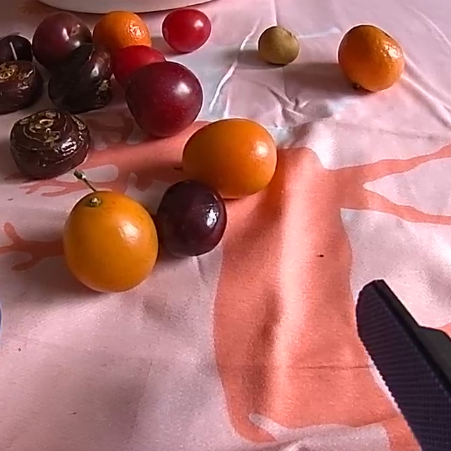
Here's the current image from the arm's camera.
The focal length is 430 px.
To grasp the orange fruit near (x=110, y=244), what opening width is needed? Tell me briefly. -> Approximately 3.3 cm.
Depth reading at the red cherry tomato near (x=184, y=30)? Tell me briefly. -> Maybe 26.7 cm.
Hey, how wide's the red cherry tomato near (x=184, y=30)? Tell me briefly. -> About 3.2 cm across.
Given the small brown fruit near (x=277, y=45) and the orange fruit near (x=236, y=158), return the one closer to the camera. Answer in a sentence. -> The orange fruit sits closer.
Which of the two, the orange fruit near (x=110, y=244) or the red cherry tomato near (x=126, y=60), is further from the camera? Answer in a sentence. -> That would be the red cherry tomato.
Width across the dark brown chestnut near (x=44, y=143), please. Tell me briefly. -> Probably around 4.0 cm.
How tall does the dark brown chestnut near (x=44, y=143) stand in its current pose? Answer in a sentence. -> I'd say 1.9 cm.
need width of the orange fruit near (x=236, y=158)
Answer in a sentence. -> That'd be about 4.0 cm.
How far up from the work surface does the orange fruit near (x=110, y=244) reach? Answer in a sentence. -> It stands 3.4 cm high.
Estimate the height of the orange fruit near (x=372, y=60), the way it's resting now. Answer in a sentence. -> I'd say 3.2 cm.
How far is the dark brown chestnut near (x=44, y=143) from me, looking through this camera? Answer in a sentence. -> The dark brown chestnut near (x=44, y=143) sits about 19.7 cm away.
